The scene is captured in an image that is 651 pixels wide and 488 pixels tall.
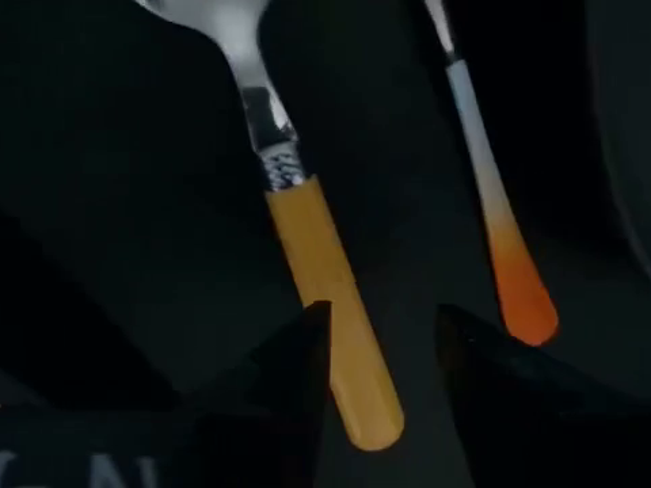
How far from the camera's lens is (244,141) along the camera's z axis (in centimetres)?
12.0

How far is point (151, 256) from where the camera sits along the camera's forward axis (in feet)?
0.419

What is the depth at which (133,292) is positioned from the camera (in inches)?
5.16

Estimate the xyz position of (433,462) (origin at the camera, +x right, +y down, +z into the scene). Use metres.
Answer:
(0.046, 0.094, 0.185)

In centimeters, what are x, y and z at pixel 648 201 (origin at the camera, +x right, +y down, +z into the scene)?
(11.3, -1.5, 14.7)

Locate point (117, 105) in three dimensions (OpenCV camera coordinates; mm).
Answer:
(-51, -34, 111)

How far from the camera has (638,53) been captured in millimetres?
127

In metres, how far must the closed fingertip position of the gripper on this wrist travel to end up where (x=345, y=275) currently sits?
0.018

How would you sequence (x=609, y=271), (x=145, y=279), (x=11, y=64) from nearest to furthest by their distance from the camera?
(x=11, y=64) → (x=145, y=279) → (x=609, y=271)

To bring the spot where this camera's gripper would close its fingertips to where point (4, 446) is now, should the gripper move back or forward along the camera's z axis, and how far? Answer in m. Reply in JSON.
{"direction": "back", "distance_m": 0.073}

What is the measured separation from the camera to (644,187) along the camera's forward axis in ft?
0.474

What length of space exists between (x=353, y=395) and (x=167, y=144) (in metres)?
0.083

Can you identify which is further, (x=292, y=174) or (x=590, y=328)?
(x=590, y=328)

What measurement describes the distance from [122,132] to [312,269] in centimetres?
5.9

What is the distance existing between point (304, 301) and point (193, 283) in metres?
0.037

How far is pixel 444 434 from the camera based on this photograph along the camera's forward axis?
0.587 ft

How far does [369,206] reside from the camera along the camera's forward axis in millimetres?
133

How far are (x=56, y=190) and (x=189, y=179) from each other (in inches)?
1.31

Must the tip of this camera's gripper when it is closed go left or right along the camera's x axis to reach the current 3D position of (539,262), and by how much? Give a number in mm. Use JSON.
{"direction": "right", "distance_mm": 57}

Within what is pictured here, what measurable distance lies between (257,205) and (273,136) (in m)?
0.023

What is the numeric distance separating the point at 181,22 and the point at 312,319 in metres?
0.074

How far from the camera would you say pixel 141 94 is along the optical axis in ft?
0.363

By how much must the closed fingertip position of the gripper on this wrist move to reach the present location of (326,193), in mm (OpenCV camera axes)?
(-16, -35, 20)

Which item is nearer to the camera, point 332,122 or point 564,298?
point 332,122

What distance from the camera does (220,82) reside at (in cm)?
11.3

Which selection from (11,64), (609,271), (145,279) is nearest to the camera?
(11,64)

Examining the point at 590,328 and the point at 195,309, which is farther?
the point at 590,328
